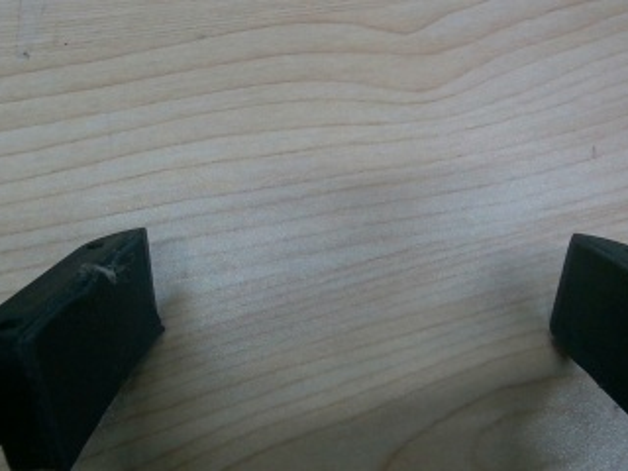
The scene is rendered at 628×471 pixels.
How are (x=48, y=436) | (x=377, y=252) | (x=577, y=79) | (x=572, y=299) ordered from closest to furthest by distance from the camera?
(x=48, y=436)
(x=572, y=299)
(x=377, y=252)
(x=577, y=79)

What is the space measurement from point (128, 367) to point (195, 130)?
6.9 cm

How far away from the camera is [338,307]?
99mm

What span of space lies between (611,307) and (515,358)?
0.029 m

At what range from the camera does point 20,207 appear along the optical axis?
110 mm

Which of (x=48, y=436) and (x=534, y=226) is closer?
(x=48, y=436)

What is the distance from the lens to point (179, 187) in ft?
0.369

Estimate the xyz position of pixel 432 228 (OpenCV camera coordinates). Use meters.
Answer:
(0.030, -0.002, 0.108)

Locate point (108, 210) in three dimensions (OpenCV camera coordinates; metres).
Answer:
(-0.053, -0.006, 0.109)

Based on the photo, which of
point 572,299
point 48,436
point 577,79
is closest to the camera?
point 48,436

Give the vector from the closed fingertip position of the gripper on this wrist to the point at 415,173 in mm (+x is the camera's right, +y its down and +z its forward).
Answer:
(18, -24, 1)

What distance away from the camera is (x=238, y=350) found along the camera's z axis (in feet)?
0.312

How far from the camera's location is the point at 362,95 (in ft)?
0.415

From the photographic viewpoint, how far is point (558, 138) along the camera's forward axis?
0.120 m

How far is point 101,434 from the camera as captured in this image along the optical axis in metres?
0.088

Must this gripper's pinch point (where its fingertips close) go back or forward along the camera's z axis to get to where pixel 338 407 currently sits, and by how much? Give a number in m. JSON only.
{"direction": "back", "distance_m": 0.023}

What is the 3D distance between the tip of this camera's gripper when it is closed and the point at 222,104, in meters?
0.059

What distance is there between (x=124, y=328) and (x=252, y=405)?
0.105 ft

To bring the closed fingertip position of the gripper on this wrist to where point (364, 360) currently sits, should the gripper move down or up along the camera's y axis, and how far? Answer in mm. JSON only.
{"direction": "down", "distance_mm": 20}

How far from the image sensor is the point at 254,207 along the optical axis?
0.362 feet

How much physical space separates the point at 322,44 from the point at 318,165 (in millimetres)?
46

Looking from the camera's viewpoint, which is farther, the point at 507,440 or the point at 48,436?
the point at 507,440

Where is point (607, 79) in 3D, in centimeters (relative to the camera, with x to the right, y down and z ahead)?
(9.0, -4.8, 13.0)

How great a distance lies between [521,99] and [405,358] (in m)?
0.086

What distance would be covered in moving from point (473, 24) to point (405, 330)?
0.348 feet

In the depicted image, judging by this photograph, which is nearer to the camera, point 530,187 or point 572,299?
point 572,299

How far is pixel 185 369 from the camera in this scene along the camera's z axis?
0.305 feet
